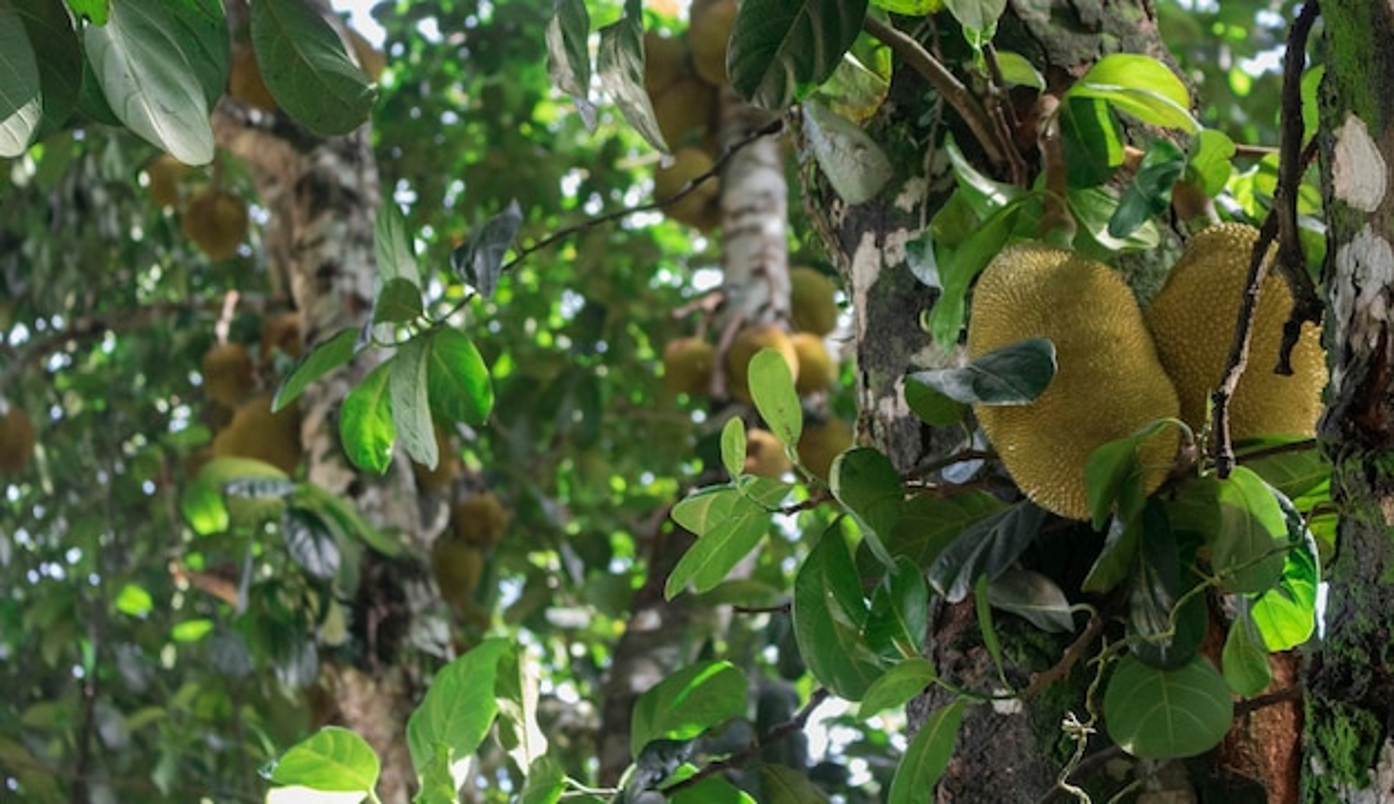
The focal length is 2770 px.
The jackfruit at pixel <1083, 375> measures 0.2 m across.
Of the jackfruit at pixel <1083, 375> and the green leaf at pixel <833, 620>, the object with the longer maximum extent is the jackfruit.
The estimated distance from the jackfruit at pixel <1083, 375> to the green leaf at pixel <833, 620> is 0.4 m.
